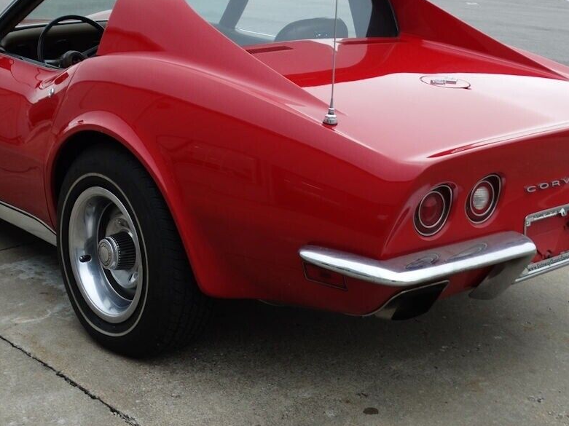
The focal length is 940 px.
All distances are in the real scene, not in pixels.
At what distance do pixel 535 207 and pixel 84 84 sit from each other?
63.1 inches

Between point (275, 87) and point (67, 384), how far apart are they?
1.19 meters

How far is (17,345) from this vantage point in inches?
132

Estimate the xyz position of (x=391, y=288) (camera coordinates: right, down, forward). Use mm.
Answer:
(297, 209, 2628)

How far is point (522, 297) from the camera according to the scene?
4.04 m

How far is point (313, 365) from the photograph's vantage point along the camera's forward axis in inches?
130

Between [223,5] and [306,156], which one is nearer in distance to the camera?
[306,156]

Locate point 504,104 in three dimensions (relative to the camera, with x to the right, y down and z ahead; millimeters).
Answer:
(738, -365, 3158)

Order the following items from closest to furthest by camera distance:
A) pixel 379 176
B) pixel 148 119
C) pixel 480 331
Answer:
pixel 379 176
pixel 148 119
pixel 480 331

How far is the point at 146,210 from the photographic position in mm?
3039

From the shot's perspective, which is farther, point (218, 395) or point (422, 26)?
point (422, 26)

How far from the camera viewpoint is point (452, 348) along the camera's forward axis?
3.50m

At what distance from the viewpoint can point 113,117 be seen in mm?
3156

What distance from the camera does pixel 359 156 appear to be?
8.57 ft

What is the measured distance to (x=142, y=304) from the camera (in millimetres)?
3134

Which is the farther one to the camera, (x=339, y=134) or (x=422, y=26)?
(x=422, y=26)

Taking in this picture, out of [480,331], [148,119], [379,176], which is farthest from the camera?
[480,331]

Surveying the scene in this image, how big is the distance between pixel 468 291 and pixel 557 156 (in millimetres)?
507

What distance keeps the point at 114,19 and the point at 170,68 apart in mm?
434

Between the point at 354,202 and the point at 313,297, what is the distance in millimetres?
375

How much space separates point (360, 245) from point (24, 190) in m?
1.68

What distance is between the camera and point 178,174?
296cm

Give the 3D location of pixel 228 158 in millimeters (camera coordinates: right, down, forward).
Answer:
(-170, -165, 2827)
